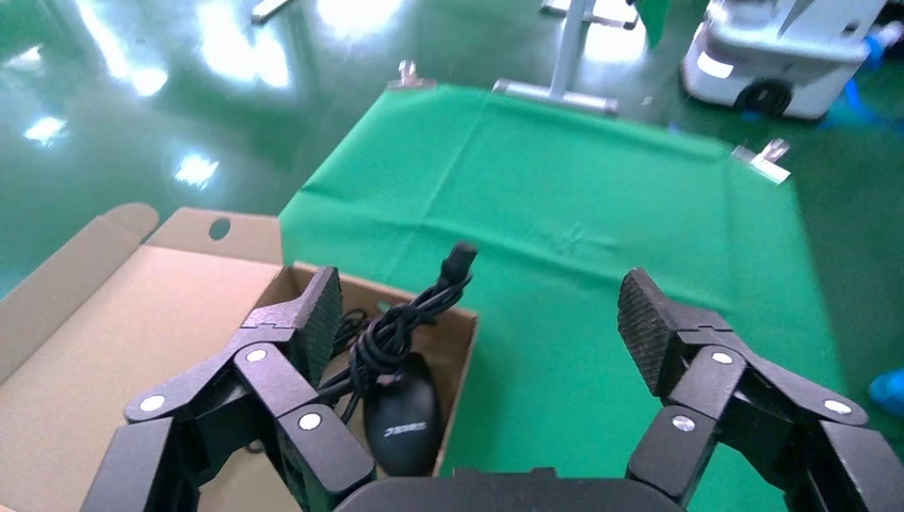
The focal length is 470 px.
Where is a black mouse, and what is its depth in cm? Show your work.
Location: (403, 416)
Opposite edges: (363, 423), (439, 409)
Span in pixels = sqrt((439 - 363)^2 + (423 - 409)^2) = 77 px
Real span: about 5.8 cm
Distance from the camera = focal length * real span / span in pixels = 470 * 5.8 / 77 = 35.4 cm
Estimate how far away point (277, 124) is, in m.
1.853
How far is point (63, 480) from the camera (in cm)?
32.2
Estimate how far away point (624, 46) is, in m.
2.392
